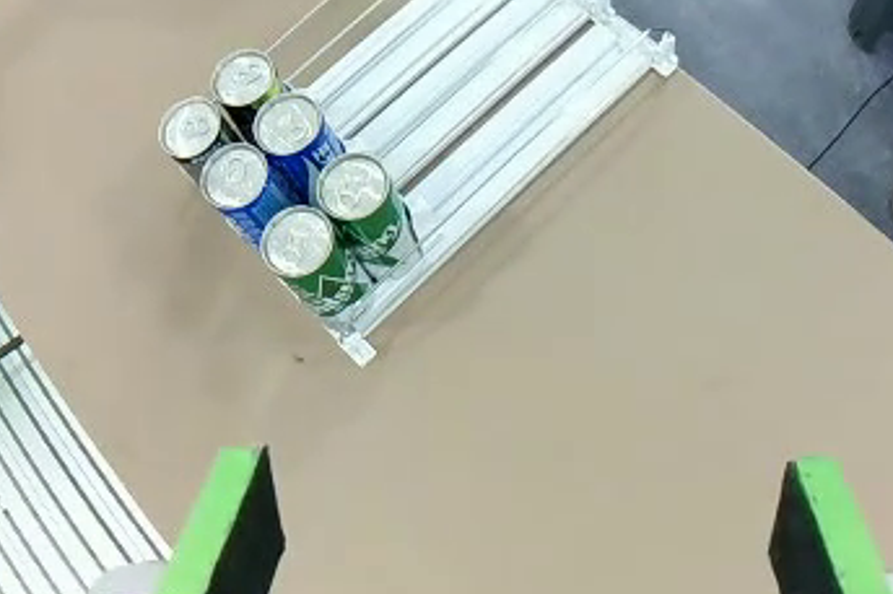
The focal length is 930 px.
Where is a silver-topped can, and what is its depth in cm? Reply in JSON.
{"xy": [307, 255], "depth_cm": 62.4}
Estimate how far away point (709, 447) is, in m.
0.687
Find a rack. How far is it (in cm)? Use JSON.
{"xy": [491, 73], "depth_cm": 82.0}
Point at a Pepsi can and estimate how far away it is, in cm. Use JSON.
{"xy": [242, 185], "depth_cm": 64.9}
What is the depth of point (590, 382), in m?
0.714
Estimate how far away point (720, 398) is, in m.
0.700
